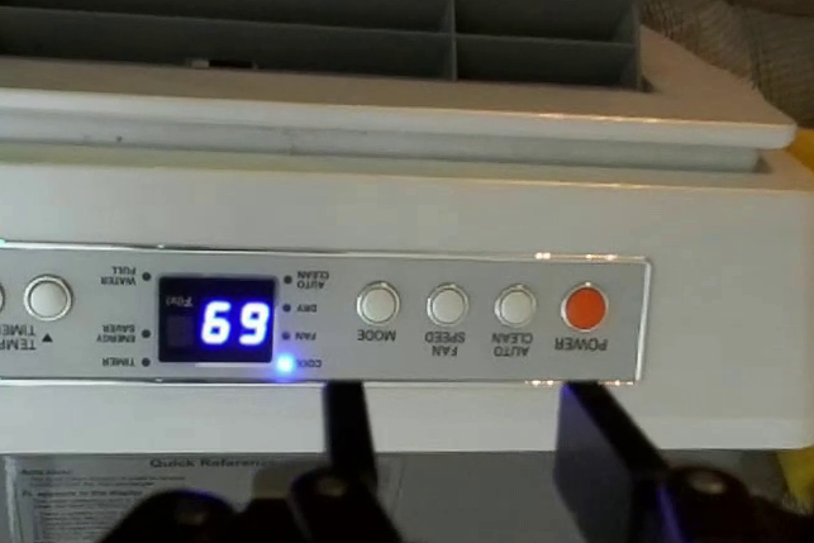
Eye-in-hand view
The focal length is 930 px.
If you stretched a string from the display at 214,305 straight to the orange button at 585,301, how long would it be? about 0.135 m
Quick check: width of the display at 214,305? about 0.040 m
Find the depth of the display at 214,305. about 0.325 m
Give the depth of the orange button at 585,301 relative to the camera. about 0.340 m
